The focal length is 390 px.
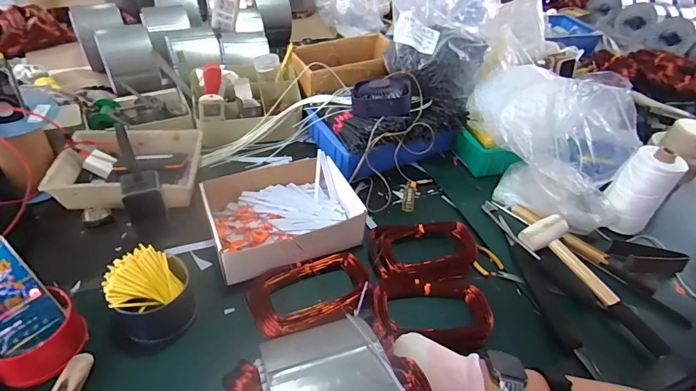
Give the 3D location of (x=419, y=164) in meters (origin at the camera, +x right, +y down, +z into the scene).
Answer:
(0.163, -0.070, 0.889)

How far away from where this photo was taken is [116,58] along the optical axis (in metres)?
0.918

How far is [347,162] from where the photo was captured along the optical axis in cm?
77.9

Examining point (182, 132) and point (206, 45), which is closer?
point (182, 132)

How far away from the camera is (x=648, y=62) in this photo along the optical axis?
1.334 meters

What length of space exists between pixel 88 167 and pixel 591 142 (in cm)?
101.2

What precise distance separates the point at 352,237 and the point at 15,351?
463 mm

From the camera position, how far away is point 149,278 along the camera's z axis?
1.770 feet

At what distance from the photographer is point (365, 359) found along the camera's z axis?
1.101 feet

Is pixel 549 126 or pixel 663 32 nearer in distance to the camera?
pixel 549 126

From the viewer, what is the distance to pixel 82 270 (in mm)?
635

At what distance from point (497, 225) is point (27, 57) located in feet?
4.258

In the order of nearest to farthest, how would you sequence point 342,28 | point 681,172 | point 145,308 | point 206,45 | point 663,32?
point 145,308, point 681,172, point 206,45, point 342,28, point 663,32

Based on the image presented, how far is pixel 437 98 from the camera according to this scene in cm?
86.4

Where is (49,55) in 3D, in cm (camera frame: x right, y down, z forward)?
(-85.3, -40.0, 111.9)

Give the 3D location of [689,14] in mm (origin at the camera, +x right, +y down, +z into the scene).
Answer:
(1528, -811, 1750)

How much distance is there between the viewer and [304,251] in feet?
2.146

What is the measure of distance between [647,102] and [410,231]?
3.185ft

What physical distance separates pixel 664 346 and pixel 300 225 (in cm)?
58.3

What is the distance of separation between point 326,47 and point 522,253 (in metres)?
0.665

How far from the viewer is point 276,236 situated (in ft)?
2.144

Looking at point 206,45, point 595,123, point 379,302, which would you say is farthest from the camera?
point 206,45

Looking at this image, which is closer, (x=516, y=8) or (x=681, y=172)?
(x=681, y=172)
